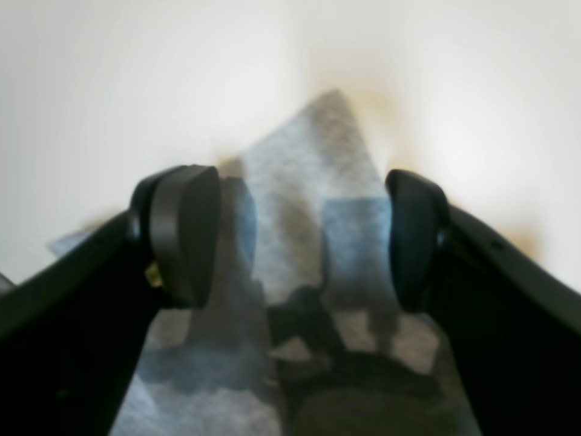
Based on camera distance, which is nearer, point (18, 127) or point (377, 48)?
point (377, 48)

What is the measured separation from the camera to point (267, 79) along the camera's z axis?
13.4cm

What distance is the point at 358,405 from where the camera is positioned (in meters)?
0.134

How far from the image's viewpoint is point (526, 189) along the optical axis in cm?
11.1

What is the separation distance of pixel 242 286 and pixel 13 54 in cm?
17.6

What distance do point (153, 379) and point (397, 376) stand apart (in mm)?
117

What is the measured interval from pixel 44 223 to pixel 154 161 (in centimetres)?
8.0

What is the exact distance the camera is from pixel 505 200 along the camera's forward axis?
11.3 cm

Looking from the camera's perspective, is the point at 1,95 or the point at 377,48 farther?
the point at 1,95

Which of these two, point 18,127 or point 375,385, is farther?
point 18,127

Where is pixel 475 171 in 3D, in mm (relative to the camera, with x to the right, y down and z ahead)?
(65, -16, 115)

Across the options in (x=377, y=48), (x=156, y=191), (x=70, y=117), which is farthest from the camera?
(x=70, y=117)

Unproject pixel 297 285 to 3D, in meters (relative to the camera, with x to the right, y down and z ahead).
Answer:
(0.003, 0.028, 0.139)

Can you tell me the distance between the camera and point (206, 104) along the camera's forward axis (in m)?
0.144

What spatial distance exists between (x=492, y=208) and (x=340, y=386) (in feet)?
0.298

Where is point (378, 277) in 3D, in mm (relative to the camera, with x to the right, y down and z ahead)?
(34, 23, 128)

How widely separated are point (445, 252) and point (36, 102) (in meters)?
0.207

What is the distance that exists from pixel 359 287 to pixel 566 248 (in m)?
0.071

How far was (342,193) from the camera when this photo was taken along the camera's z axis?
13.0 cm

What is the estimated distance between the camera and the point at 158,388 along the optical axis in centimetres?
16.5

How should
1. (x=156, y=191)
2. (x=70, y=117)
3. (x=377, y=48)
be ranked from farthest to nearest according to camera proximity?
(x=70, y=117) > (x=377, y=48) > (x=156, y=191)

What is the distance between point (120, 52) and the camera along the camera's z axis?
155 millimetres

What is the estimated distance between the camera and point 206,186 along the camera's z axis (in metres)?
0.101
